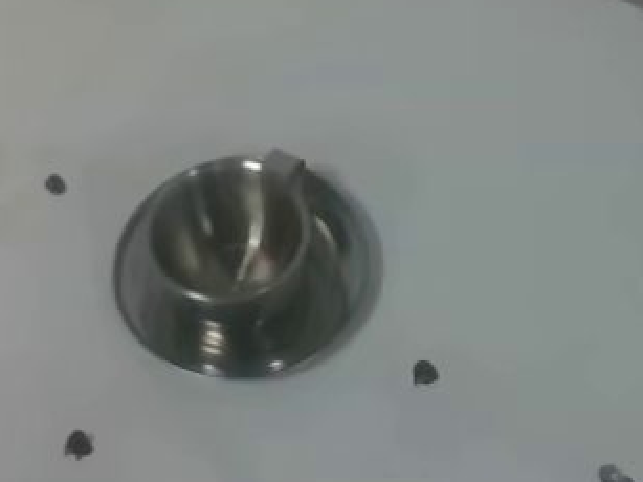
(1) If you measured straight from the spot at (530, 455) to the spot at (365, 323) with a ruler, what would you get (m)? Return JSON.
Solution: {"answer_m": 0.077}
(2) How far apart are the spot at (99, 36) and the spot at (109, 114) in real space, point to point (m)? Return JSON.
Solution: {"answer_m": 0.041}
(3) how far is it the spot at (545, 107) to the spot at (428, 172)
Give it in m. Return JSON.
Solution: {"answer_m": 0.058}
(4) Depth to the spot at (109, 114), please. Give it in m. Return JSON.
Solution: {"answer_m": 0.517}
(5) Please tell me the depth of the spot at (428, 172) as seen from the camera. Give it in m. Return JSON.
Solution: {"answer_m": 0.497}
